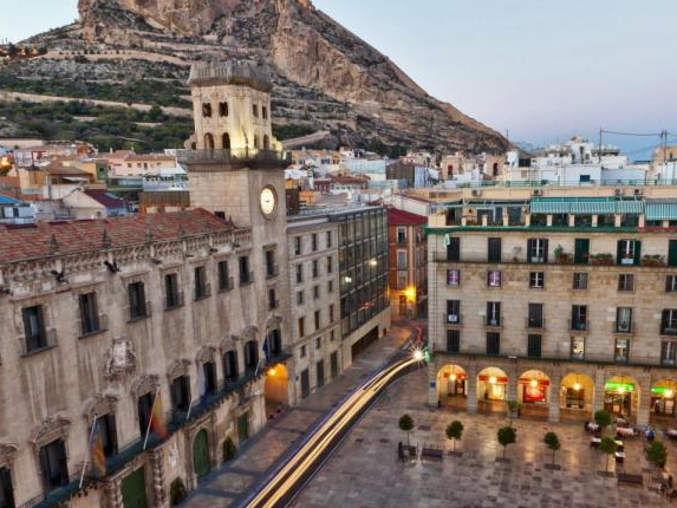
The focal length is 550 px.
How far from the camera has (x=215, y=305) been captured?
1577 inches

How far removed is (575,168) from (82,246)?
54.7m

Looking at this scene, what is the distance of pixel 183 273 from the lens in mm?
36715

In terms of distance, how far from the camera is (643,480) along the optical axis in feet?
115

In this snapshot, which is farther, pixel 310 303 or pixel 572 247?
pixel 310 303

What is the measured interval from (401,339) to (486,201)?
2458cm

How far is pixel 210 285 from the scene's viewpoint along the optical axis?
39500mm

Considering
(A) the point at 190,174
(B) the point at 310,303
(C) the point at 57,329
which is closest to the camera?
(C) the point at 57,329

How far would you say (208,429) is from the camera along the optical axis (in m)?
39.2

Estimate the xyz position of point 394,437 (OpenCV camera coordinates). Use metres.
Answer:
(4.59, 14.78, 43.57)

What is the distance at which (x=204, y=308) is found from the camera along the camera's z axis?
3897 cm

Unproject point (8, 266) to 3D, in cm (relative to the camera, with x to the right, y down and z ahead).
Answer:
(-1433, 57, 2598)

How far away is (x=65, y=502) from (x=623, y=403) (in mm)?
40622

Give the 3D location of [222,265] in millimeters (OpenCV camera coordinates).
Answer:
(-8189, 844, 40972)

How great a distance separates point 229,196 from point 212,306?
29.4ft

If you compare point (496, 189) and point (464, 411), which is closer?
point (464, 411)

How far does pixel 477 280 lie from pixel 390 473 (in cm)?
1681

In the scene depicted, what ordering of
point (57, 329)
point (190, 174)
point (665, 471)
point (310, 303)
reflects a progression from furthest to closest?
1. point (310, 303)
2. point (190, 174)
3. point (665, 471)
4. point (57, 329)

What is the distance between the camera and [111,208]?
6015 cm

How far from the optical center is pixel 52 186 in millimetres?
74235

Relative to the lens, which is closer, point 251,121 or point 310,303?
point 251,121

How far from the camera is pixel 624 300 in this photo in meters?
40.9

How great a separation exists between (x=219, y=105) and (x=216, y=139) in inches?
101
